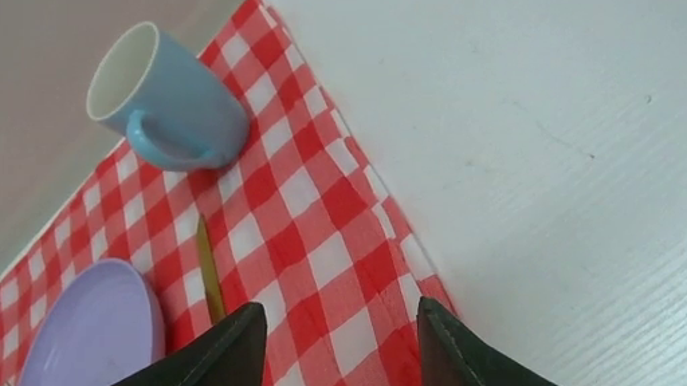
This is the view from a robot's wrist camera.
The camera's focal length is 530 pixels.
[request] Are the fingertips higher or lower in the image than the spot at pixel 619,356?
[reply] In the image, the fingertips appear higher than the spot at pixel 619,356.
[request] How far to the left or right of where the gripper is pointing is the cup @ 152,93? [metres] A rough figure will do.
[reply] Close to 0.13 m left.
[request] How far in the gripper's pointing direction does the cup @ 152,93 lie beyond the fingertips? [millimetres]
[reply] Close to 229 mm.
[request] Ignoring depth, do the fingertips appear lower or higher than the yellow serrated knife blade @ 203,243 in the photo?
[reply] The fingertips are lower in the photo.
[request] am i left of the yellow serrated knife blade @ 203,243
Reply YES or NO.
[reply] NO
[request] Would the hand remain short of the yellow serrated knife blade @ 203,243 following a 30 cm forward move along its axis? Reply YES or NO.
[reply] NO
